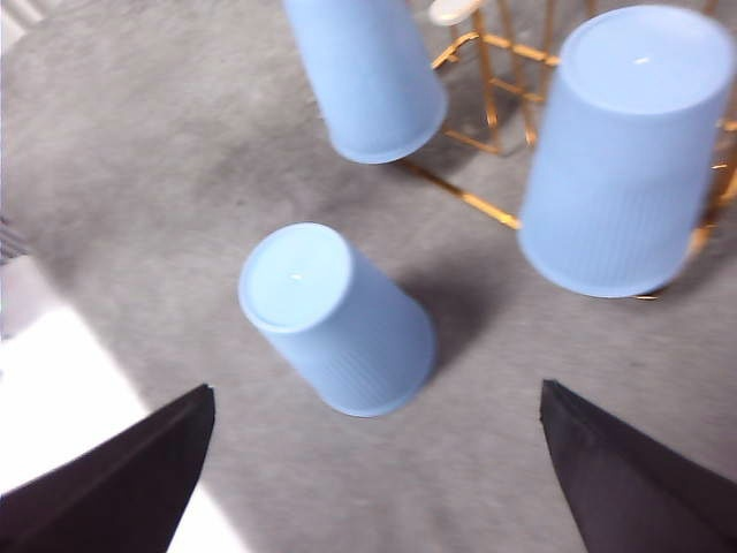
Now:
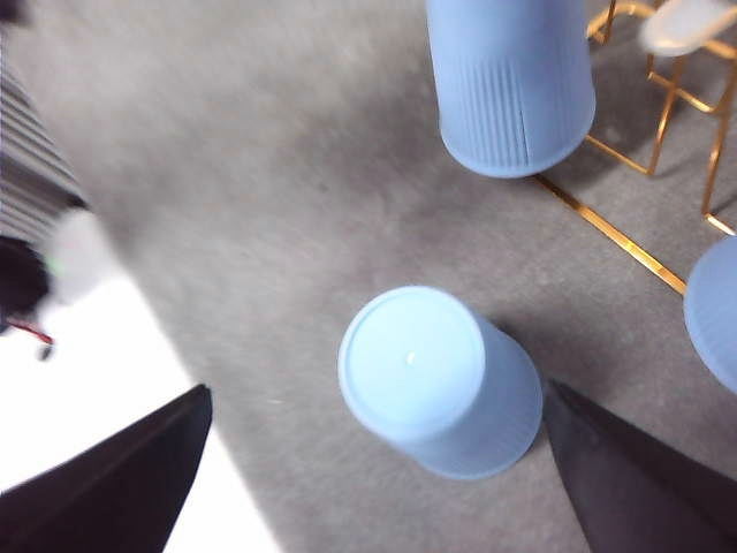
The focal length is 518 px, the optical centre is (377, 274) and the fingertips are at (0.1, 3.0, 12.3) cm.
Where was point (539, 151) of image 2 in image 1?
[404, 137]
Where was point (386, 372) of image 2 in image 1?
[277, 290]
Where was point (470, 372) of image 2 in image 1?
[339, 275]
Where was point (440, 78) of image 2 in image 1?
[316, 83]
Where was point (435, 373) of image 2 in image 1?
[315, 282]
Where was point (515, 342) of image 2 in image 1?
[406, 294]
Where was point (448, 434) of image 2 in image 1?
[325, 325]
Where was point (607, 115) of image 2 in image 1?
[463, 116]
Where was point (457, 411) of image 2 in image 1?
[330, 304]
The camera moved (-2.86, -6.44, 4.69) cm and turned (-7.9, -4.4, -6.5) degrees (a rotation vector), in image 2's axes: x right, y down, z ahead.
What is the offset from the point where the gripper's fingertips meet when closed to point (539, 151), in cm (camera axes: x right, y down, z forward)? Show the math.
Same point in image 1: (404, 137)
Lens distortion: small
With the camera's turn undone = (404, 137) rotated by (7.9, 4.4, 6.5) degrees = (467, 62)
Parallax in y = 62 − 151 = -89 px
Pixels from centre = 62 − 274 = -212 px
Depth = (focal length × move down − pixels from centre × move ahead) / parallax = (518 × (-6.44) − (-212) × 4.69) / (-89) = (-3335.92 − (-994.28)) / (-89) = -2341.64 / (-89) = 26.3 cm
Right of the camera = (x − centre x) × depth / focal length = (539 − 377) × 26.3 / 518 = 8.2 cm
Down from the camera = (y − centre y) × depth / focal length = (151 − 274) × 26.3 / 518 = -6.2 cm
Offset = (right, down, depth) − fingertips = (8.2, -6.2, 26.3) − (0.1, 3.0, 12.3) = (8.1, -9.2, 14.0) cm
Between the fingers? no
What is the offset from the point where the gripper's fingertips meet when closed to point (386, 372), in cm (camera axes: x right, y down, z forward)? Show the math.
Same point in image 1: (277, 290)
Lens distortion: small
With the camera's turn undone = (277, 290) rotated by (7.9, 4.4, 6.5) degrees = (320, 210)
Parallax in y = 210 − 372 = -162 px
Pixels from centre = 210 − 274 = -64 px
Depth = (focal length × move down − pixels from centre × move ahead) / parallax = (518 × (-6.44) − (-64) × 4.69) / (-162) = (-3335.92 − (-300.16)) / (-162) = -3035.76 / (-162) = 18.7 cm
Right of the camera = (x − centre x) × depth / focal length = (386 − 377) × 18.7 / 518 = 0.3 cm
Down from the camera = (y − centre y) × depth / focal length = (372 − 274) × 18.7 / 518 = 3.5 cm
Offset = (right, down, depth) − fingertips = (0.3, 3.5, 18.7) − (0.1, 3.0, 12.3) = (0.2, 0.5, 6.4) cm
Between the fingers? no
